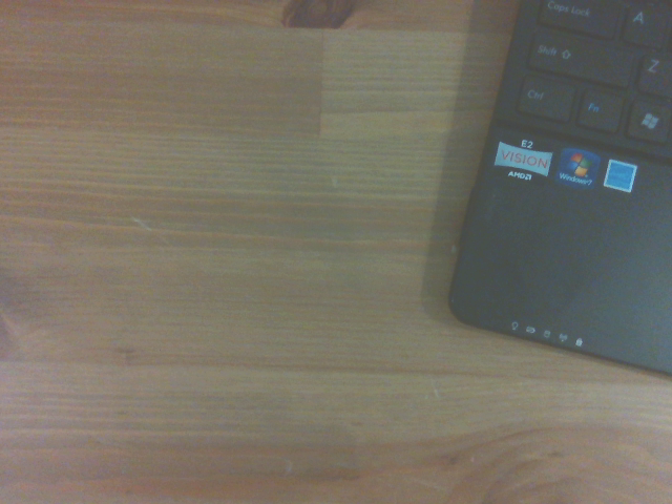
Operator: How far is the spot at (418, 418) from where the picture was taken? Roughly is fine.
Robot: 236 mm
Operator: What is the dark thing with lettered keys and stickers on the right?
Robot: A laptop
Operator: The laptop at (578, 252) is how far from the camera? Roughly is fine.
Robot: 235 mm
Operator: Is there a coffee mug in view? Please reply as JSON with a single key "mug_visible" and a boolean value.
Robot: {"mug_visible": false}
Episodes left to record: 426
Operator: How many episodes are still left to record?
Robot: There are 426 episodes left to record.
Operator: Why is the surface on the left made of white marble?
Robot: It's brown wood, not marble.
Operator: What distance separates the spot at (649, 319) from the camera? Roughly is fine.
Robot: 230 mm
